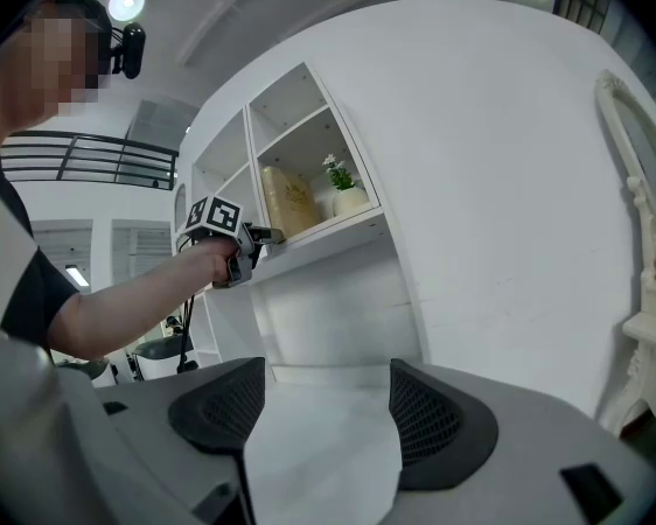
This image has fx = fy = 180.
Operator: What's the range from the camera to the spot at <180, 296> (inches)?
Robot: About 8.6 in.
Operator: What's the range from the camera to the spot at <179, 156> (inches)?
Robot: About 67.5 in.
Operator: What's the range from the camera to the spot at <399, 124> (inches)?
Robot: About 14.1 in.
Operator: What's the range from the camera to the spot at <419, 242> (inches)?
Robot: About 12.5 in.
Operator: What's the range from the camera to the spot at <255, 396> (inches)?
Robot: About 2.9 in.
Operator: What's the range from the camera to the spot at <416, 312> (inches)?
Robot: About 11.7 in.
